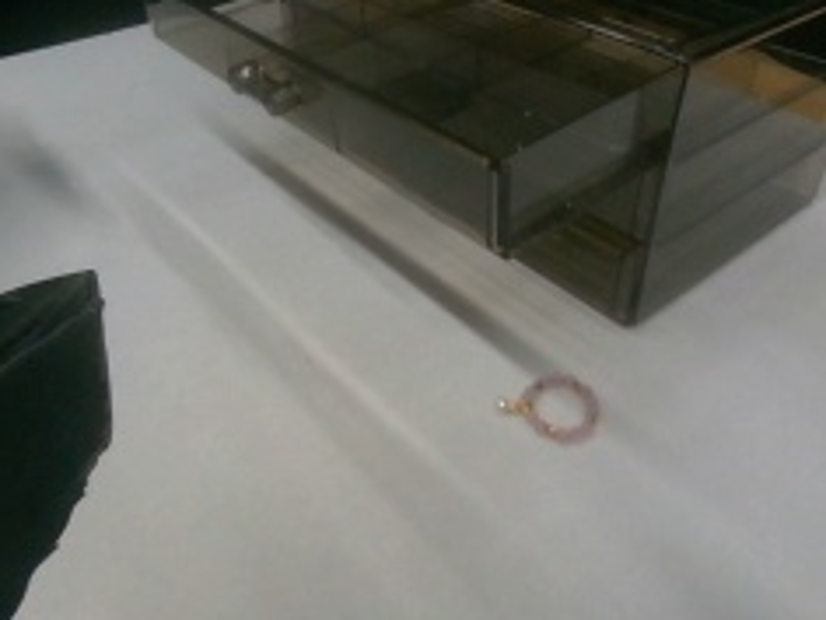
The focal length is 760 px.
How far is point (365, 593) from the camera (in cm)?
20.4
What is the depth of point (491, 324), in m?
0.289
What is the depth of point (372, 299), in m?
0.302
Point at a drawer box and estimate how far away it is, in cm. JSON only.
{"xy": [586, 134], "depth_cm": 21.4}
